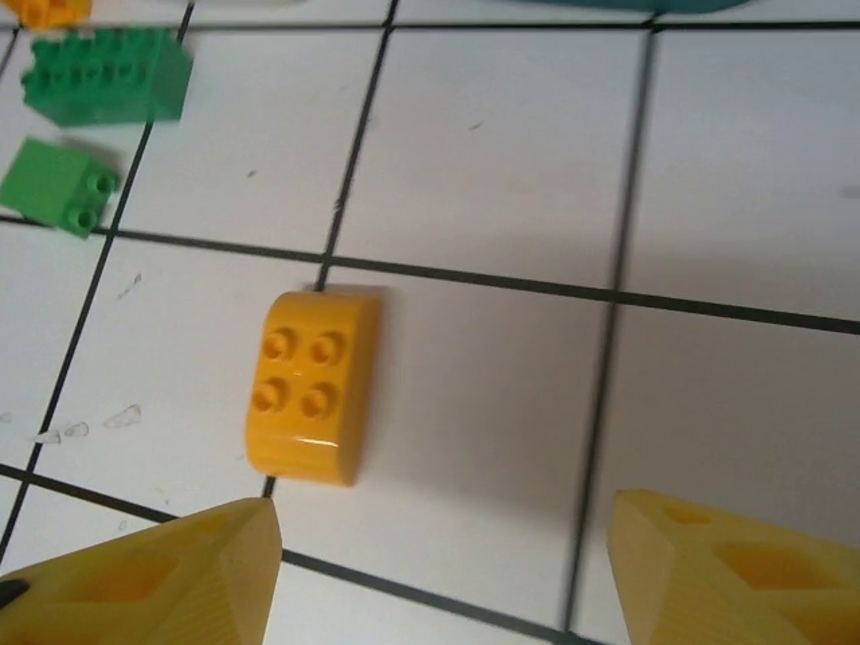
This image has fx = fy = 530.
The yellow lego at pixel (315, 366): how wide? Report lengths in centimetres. 3.6 cm
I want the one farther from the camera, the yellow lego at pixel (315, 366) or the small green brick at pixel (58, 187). the small green brick
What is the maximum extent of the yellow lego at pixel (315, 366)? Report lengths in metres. 0.058 m
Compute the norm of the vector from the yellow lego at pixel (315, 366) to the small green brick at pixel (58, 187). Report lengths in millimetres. 142 mm
